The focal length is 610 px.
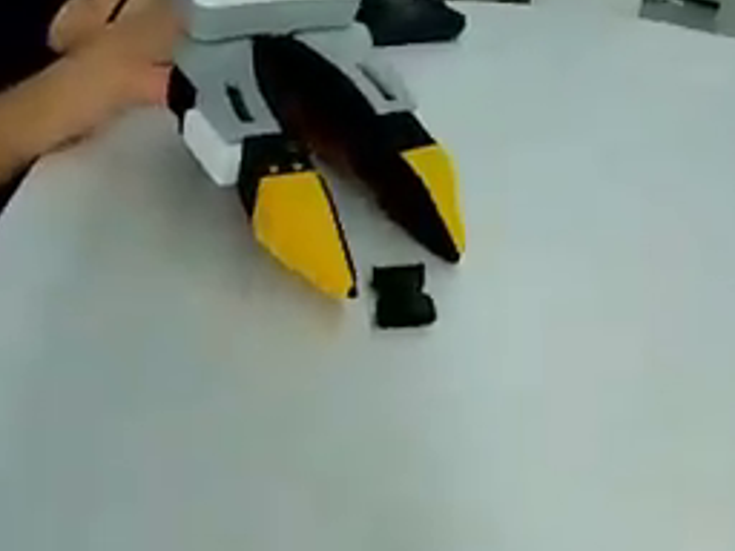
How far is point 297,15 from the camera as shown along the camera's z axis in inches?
9.70

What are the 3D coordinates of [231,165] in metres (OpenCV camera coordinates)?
(-0.051, -0.043, 0.220)

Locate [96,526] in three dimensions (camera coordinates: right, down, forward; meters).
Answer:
(-0.084, 0.069, 0.156)

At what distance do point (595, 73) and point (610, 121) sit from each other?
8.9 centimetres

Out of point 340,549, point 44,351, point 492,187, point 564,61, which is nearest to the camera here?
point 340,549

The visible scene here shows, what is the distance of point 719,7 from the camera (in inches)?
117.72

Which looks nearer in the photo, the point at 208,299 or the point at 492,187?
the point at 208,299

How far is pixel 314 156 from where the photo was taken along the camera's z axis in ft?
1.000

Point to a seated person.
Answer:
(10, 7)

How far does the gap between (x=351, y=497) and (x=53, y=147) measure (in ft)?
1.040

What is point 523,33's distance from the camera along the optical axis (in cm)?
47.2

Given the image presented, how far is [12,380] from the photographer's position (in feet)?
0.673

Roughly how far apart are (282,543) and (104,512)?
0.193ft

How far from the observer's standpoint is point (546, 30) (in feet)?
1.588

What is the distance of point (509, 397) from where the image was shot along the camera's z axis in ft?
0.601

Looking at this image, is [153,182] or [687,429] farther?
[153,182]

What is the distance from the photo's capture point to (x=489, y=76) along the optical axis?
1.275 ft

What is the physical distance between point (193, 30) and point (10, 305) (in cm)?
14.1
